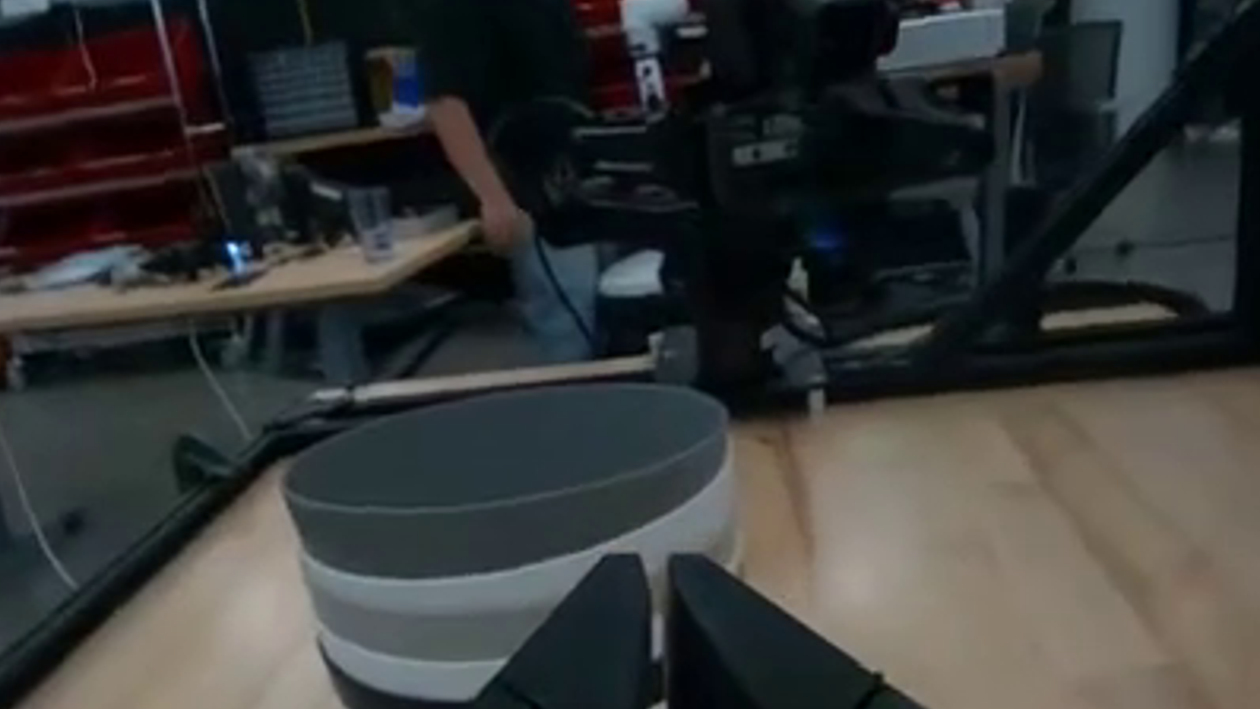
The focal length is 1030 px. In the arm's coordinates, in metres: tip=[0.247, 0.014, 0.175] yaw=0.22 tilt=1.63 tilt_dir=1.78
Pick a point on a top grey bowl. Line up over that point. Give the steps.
Top grey bowl: pixel (565, 451)
Spot straight below the gripper: below the picture
Gap right in the picture ≈ -0.025 m
Gap up in the picture ≈ 0.299 m
Picture right, in the arm's axes = (cos(yaw), sin(yaw)) = (cos(0.22), sin(0.22)) = (0.976, 0.218)
Picture up, in the arm's axes = (-sin(yaw), cos(yaw)) = (-0.218, 0.976)
Move = gap right * picture right + gap up * picture up = -0.025 * (0.976, 0.218) + 0.299 * (-0.218, 0.976) = (-0.090, 0.286) m
Target = tip + move = (0.247, 0.014) + (-0.090, 0.286) = (0.157, 0.300) m
Length of the move = sqrt((-0.090)^2 + 0.286^2) = 0.300 m
Lined up before the move (within 0.02 m)? 0.300 >= 0.02, so no
